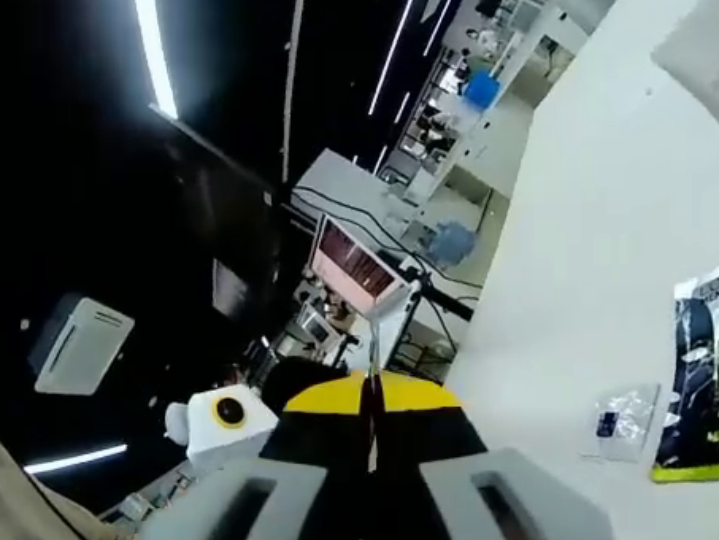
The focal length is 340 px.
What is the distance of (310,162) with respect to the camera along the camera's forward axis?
4.90m

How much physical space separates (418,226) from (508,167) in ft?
5.04

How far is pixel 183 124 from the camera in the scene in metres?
0.52

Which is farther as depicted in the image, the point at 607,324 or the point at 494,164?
the point at 494,164

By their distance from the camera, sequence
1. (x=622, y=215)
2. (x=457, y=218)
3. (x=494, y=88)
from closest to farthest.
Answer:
1. (x=622, y=215)
2. (x=494, y=88)
3. (x=457, y=218)

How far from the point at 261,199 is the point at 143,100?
6.473 ft

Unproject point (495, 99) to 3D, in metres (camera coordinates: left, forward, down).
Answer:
(-1.061, 2.184, -1.301)

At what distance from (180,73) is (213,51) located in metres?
0.32

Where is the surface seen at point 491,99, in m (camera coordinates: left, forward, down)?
(-1.110, 2.380, -1.412)

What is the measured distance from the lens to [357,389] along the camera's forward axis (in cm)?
9.9

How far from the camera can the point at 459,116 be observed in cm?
263.4

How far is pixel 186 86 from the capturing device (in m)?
1.95

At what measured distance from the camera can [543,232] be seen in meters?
0.52

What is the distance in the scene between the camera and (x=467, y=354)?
1.886ft

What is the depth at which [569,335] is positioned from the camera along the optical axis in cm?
32.1

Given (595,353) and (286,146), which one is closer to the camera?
(595,353)

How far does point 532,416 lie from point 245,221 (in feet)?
1.99
